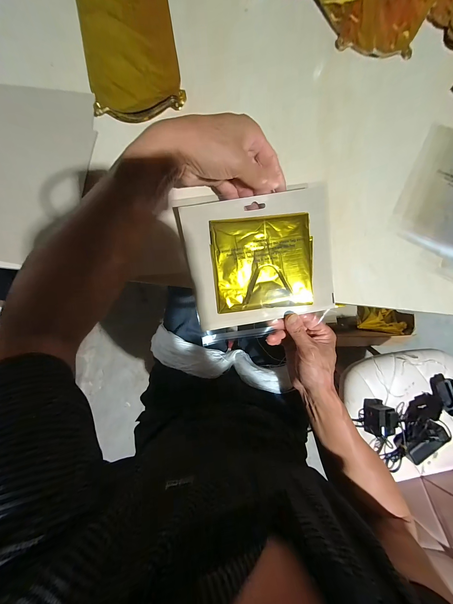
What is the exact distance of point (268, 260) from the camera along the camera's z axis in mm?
286

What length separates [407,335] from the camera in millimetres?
950

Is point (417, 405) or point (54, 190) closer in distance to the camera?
point (54, 190)

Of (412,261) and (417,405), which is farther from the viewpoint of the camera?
(417,405)

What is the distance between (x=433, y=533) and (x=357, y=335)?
67.8 centimetres

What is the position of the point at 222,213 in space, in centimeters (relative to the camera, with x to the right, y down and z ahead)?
(-0.5, -11.4, 28.0)

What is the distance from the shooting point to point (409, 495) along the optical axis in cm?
60.7

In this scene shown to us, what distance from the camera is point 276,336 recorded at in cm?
31.8

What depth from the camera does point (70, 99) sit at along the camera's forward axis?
1.075 feet

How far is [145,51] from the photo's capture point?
0.301 meters

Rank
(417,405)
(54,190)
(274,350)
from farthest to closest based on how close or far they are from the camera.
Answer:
(417,405)
(274,350)
(54,190)

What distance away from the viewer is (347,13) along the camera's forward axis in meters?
0.339

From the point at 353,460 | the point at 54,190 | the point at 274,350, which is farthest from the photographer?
the point at 274,350

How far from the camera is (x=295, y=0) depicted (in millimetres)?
332

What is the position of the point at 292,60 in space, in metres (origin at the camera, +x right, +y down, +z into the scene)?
(0.102, -0.372, 0.333)

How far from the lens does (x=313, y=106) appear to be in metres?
0.327

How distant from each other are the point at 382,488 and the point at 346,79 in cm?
61.9

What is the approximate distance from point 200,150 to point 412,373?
32.91 inches

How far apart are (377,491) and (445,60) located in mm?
669

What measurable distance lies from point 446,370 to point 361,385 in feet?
0.938

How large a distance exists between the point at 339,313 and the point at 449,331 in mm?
694

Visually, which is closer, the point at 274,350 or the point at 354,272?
the point at 354,272

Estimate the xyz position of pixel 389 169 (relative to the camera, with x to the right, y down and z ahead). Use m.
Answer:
(0.247, -0.200, 0.327)
